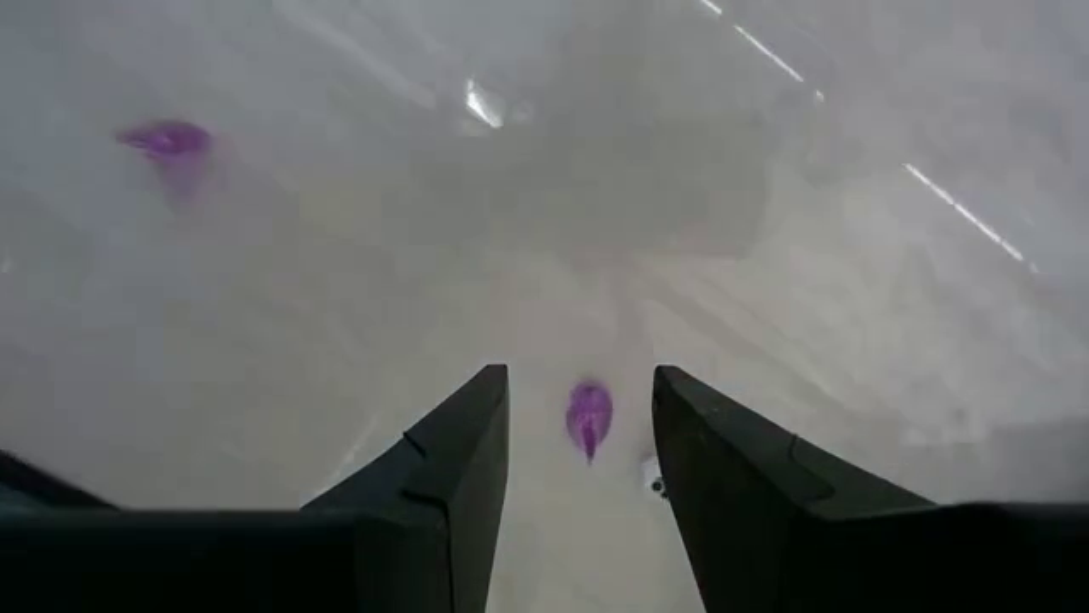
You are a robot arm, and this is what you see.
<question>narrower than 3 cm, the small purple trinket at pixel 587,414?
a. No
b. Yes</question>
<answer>b</answer>
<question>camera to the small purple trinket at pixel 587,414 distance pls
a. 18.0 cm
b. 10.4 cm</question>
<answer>a</answer>
